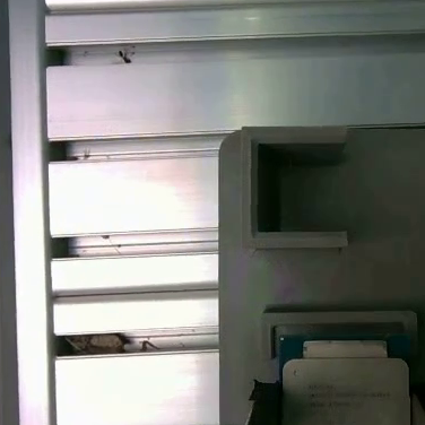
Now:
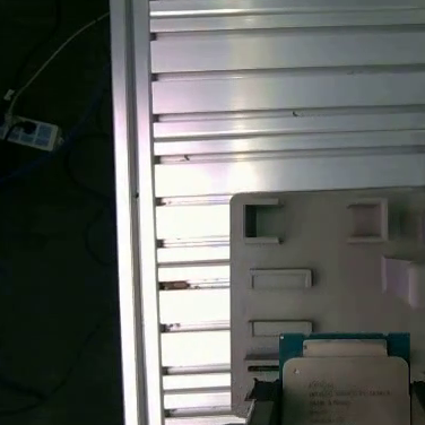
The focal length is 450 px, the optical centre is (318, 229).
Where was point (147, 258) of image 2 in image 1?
[29, 281]
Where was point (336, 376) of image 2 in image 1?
moved
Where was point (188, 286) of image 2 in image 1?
[123, 346]
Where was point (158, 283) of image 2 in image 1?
[56, 338]
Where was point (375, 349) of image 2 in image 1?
on the gripper
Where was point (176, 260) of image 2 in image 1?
[97, 286]
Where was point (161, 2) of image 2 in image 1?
out of view
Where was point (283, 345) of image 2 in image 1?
on the gripper
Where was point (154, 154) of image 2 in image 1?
[48, 46]
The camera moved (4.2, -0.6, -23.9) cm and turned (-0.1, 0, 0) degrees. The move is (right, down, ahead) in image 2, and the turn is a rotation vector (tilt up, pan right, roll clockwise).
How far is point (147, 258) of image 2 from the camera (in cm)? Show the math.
Same point in image 1: (29, 281)
Lens distortion: small
Corrected for the turn = (29, 281) rotated by (0.1, 0, 0) degrees = (29, 280)
Shift in x = 29 − 147 = -118 px
Pixels from centre = 29 − 318 = -289 px
Depth = (focal length × move right − pixels from centre × move ahead) ÷ shift = (450 × 4.2 − (-289) × (-23.9)) ÷ (-118) = (1890 − 6907.1) ÷ (-118) = -5017.1 ÷ (-118) = 42.5 cm
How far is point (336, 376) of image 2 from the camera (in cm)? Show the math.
Same point in image 1: it moved, so can't triangulate
Depth ≈ 15.0 cm
